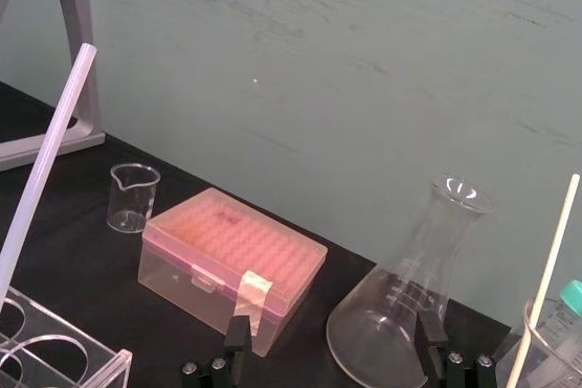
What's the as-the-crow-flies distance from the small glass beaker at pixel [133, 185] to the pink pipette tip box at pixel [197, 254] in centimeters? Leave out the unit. 10
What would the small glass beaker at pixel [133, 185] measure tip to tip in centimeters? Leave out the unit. 6
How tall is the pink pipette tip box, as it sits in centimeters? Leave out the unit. 6
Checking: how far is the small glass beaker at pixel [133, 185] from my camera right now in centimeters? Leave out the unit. 33
